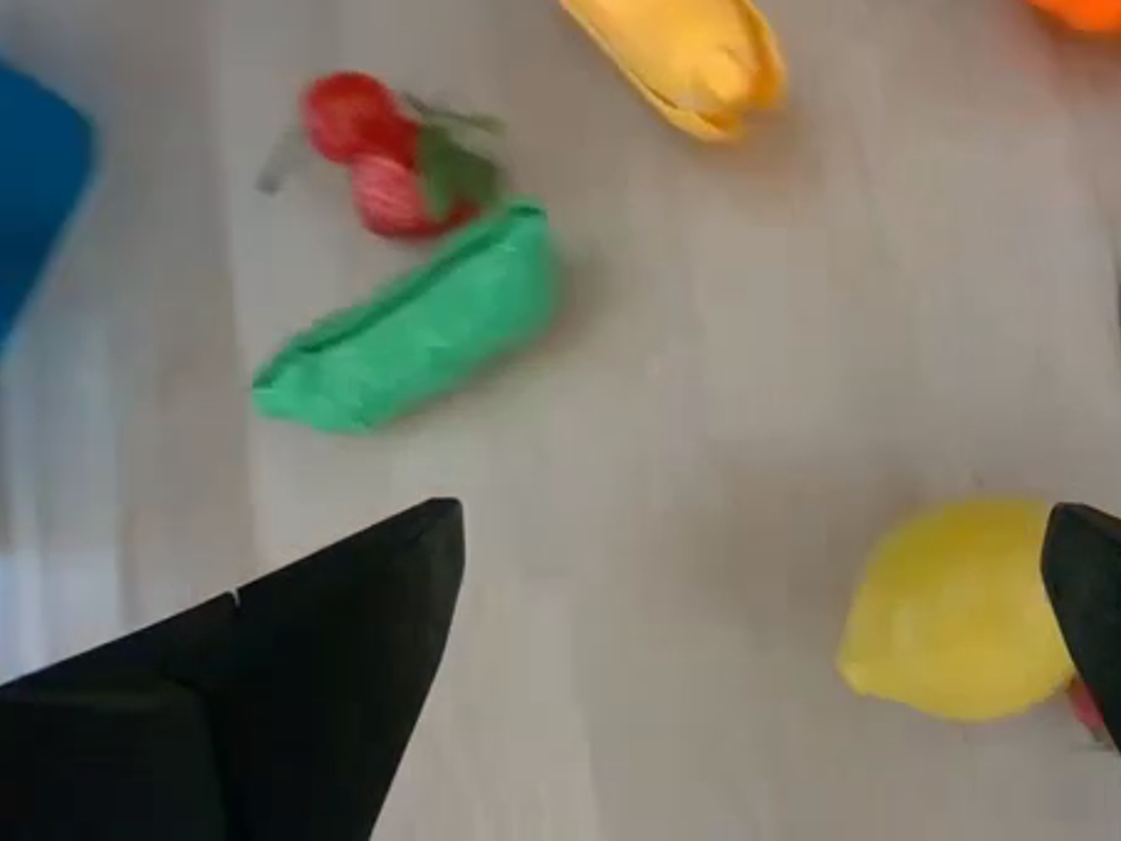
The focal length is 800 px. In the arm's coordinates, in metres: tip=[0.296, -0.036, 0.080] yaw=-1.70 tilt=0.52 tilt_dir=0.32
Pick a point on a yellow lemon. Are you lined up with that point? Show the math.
Yellow lemon: pixel (961, 614)
Where the gripper would land: (803, 523)
Offset right in the image ≈ 0.031 m
Offset up in the image ≈ -0.015 m
Image right, in the arm's axes = (cos(yaw), sin(yaw)) = (cos(-1.70), sin(-1.70)) = (-0.129, -0.992)
Image up, in the arm's axes = (-sin(yaw), cos(yaw)) = (0.992, -0.129)
Move = offset right × image right + offset up × image up = 0.031 × (-0.129, -0.992) + (-0.015) × (0.992, -0.129) = (-0.019, -0.029) m
Goal = tip + move = (0.296, -0.036) + (-0.019, -0.029) = (0.277, -0.065) m
Distance to move = √((-0.019)² + (-0.029)²) = 0.035 m
Lined up (within 0.02 m)? 0.035 ≥ 0.02, so no
